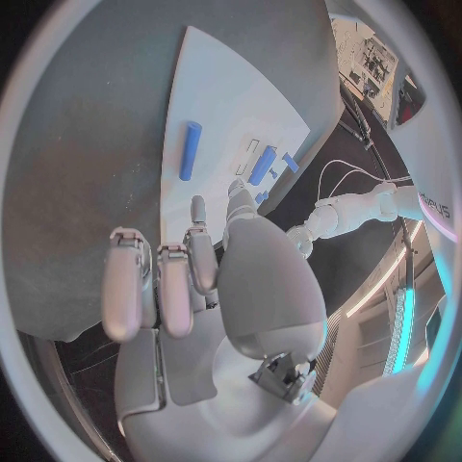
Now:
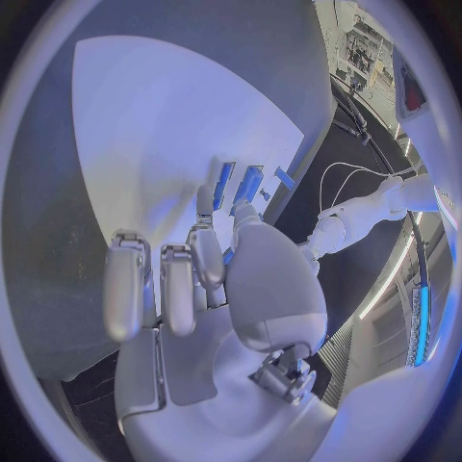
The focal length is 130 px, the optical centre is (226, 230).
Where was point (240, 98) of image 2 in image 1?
[269, 97]
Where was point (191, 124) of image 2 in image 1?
[239, 109]
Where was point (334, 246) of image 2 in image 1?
[327, 232]
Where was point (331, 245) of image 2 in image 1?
[324, 231]
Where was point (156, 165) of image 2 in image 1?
[214, 129]
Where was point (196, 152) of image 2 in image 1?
[237, 128]
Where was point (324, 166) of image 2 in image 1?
[326, 161]
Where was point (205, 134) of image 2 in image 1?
[245, 117]
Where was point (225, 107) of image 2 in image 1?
[260, 102]
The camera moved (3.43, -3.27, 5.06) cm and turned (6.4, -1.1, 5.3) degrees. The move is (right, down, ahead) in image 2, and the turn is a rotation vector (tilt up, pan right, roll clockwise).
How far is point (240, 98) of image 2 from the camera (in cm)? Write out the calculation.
In image 1: (269, 97)
Lens distortion: too large to triangulate
Depth by eye ≈ 9.6 cm
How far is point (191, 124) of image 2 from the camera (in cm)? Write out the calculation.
In image 1: (239, 109)
Lens distortion: too large to triangulate
Depth by eye ≈ 8.4 cm
